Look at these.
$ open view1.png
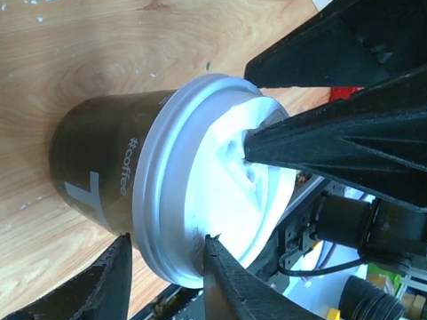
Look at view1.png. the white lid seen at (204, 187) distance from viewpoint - 14 cm
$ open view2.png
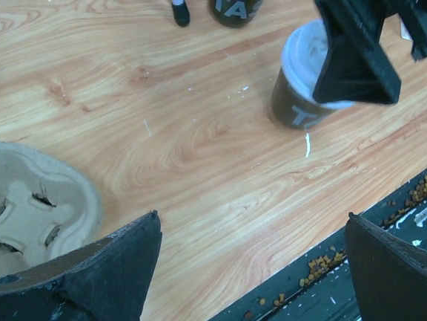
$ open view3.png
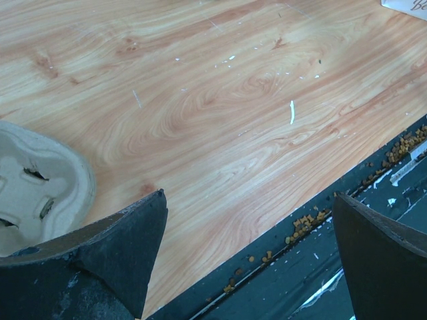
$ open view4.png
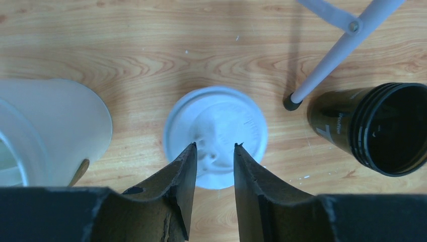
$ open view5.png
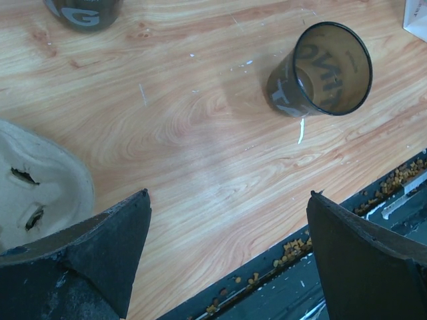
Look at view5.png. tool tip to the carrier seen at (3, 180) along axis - 4 cm
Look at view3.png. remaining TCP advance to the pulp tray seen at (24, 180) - 6 cm
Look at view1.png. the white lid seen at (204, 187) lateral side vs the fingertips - right
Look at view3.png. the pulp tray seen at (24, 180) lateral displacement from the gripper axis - left 20 cm
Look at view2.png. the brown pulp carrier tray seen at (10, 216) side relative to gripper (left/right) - left
